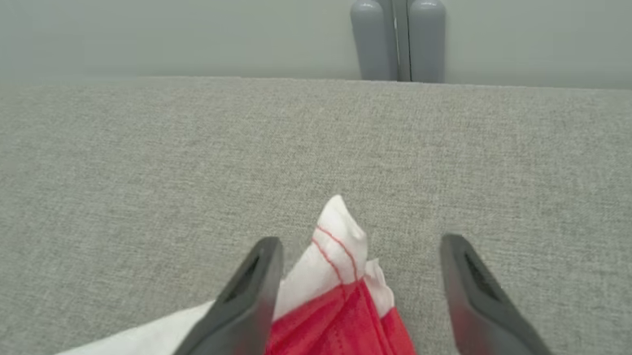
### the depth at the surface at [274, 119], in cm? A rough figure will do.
It's 22 centimetres away.

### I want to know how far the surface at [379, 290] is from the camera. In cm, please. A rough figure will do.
Maybe 14 centimetres.

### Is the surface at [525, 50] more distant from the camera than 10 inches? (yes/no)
Yes.

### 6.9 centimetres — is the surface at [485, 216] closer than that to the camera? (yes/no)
No.

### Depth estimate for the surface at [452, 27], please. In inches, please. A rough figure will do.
18 inches from the camera.

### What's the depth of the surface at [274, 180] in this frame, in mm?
Roughly 189 millimetres from the viewpoint.

